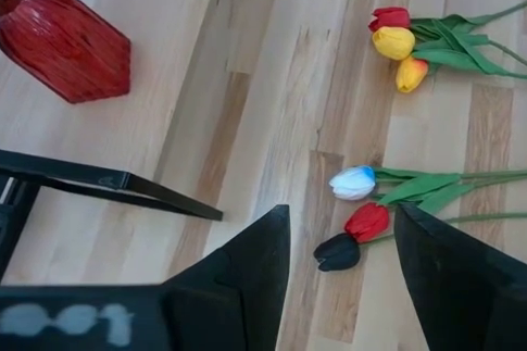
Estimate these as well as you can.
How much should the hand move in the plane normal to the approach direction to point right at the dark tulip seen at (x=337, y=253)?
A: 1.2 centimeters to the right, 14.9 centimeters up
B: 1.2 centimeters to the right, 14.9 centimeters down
B: 1.2 centimeters to the right, 14.9 centimeters down
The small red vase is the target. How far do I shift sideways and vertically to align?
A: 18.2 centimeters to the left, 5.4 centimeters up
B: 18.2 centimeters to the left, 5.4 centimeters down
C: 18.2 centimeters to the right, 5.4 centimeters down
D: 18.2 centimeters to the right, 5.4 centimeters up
A: 18.2 centimeters to the left, 5.4 centimeters up
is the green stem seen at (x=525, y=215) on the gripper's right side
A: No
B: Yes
B: Yes
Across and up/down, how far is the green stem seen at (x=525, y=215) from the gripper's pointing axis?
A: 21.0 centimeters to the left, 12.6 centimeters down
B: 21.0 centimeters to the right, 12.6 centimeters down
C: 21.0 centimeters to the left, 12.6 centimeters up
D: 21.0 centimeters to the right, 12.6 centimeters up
B: 21.0 centimeters to the right, 12.6 centimeters down
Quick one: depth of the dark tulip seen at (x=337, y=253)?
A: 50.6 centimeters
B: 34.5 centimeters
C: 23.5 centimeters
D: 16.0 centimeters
B: 34.5 centimeters
